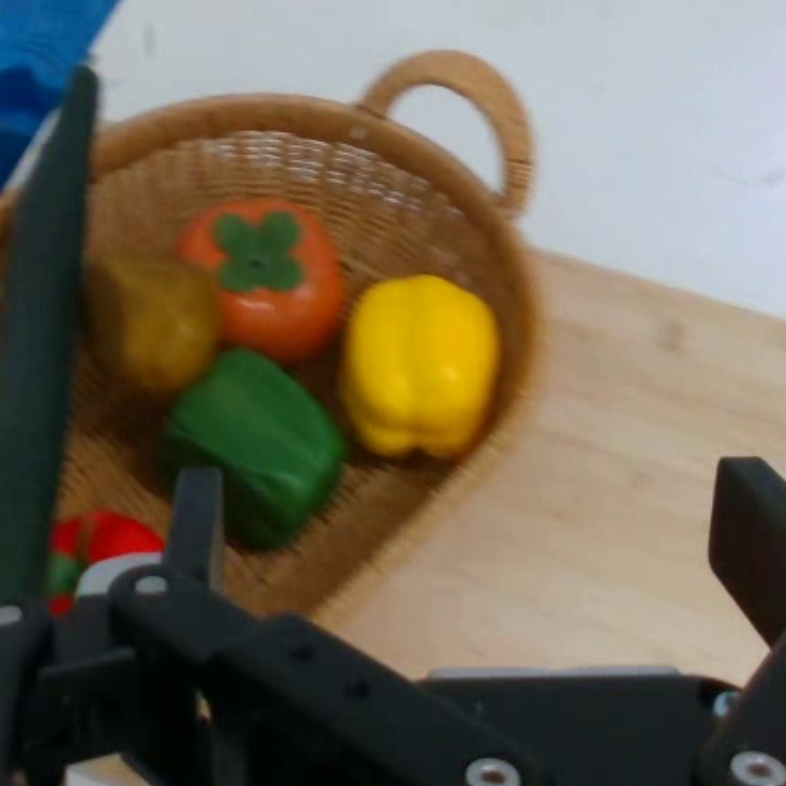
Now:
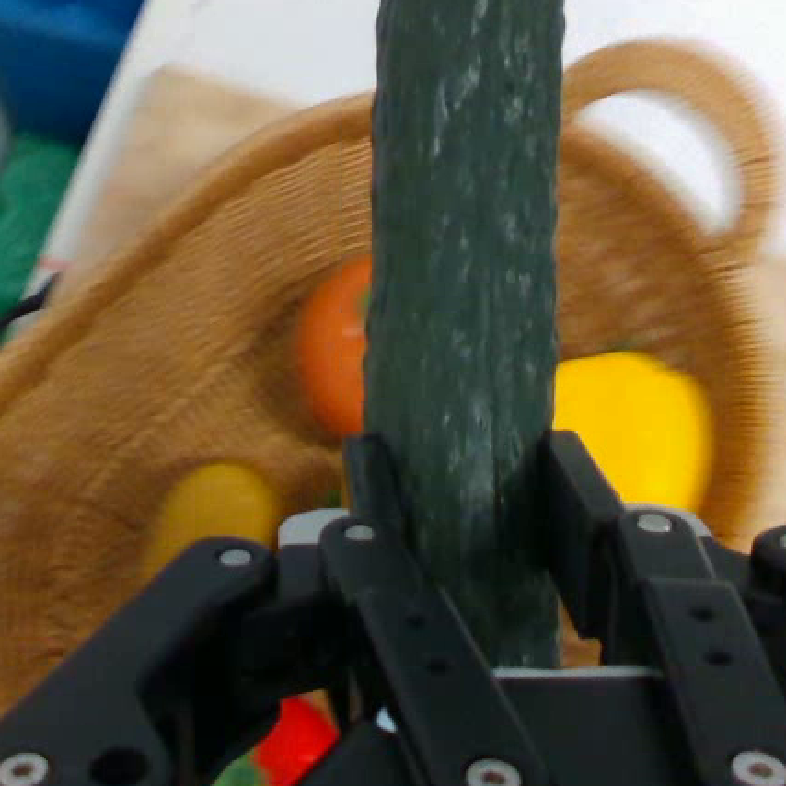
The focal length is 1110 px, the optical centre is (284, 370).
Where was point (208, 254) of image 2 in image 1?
[103, 215]
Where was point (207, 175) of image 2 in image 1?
[104, 144]
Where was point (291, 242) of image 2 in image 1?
[173, 220]
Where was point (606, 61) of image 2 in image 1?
[408, 67]
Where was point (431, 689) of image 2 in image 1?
on the gripper
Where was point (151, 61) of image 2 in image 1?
hidden
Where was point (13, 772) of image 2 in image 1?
on the gripper
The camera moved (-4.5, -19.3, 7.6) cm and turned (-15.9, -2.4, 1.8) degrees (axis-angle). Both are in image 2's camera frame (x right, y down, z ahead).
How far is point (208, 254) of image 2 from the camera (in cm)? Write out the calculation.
Match in image 1: (103, 215)
Lens distortion: small
With the camera's turn undone = (103, 215) rotated by (15.9, 2.4, -1.8) degrees = (128, -113)
Parallax in y = -113 − 254 = -367 px
Pixels from centre = -113 − 370 = -483 px
Depth = (focal length × move down − pixels from centre × move ahead) / parallax = (1110 × (-19.3) − (-483) × 7.6) / (-367) = (-21423 − (-3670.8)) / (-367) = -17752.2 / (-367) = 48.4 cm
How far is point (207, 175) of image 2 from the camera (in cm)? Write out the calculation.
Match in image 1: (104, 144)
Lens distortion: small
With the camera's turn undone = (104, 144) rotated by (15.9, 2.4, -1.8) degrees = (123, -197)
Parallax in y = -197 − 175 = -372 px
Pixels from centre = -197 − 370 = -567 px
Depth = (focal length × move down − pixels from centre × move ahead) / parallax = (1110 × (-19.3) − (-567) × 7.6) / (-372) = (-21423 − (-4309.2)) / (-372) = -17113.8 / (-372) = 46.0 cm
